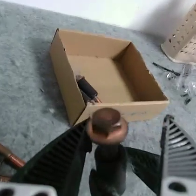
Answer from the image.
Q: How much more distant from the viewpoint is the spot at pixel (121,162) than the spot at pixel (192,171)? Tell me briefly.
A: Approximately 4.0 cm.
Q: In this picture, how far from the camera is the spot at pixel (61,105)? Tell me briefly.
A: That's 29.5 cm.
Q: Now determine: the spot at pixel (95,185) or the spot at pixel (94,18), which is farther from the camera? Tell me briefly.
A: The spot at pixel (94,18) lies farther out.
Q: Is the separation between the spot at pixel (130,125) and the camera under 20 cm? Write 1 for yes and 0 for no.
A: 0
